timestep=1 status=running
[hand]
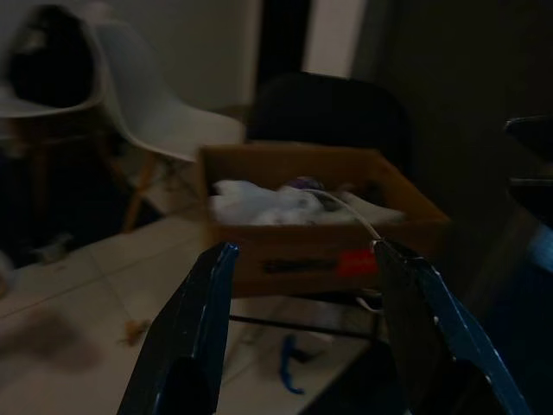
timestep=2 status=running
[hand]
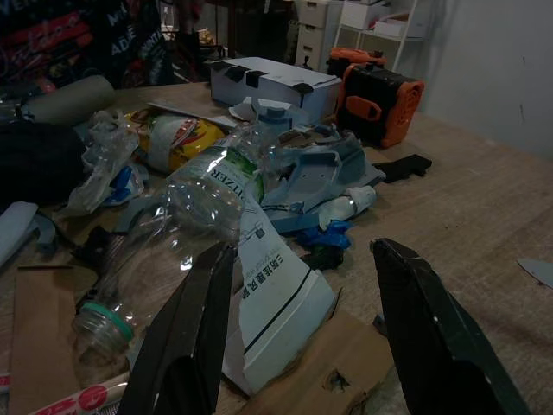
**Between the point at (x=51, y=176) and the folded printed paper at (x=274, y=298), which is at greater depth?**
point at (x=51, y=176)

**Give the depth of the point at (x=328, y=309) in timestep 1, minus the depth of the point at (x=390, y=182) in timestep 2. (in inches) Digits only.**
24.9

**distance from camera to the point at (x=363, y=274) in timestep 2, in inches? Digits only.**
9.6

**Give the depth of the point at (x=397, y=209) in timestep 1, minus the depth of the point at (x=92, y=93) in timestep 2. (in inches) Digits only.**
15.2

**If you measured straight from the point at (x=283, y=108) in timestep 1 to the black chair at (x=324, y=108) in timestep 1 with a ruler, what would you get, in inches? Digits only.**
4.1

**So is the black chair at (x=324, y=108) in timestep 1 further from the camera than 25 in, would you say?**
yes

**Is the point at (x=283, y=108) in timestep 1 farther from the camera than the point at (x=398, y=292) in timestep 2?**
yes

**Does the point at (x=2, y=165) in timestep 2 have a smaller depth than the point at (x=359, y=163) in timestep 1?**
yes

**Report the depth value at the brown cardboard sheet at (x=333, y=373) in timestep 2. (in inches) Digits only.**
6.7

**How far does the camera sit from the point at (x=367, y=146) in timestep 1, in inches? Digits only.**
34.9

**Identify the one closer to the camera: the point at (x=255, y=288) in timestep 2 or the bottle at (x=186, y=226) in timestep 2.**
point at (x=255, y=288) in timestep 2

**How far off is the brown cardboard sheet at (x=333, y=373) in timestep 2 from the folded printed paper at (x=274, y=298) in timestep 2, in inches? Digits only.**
1.8

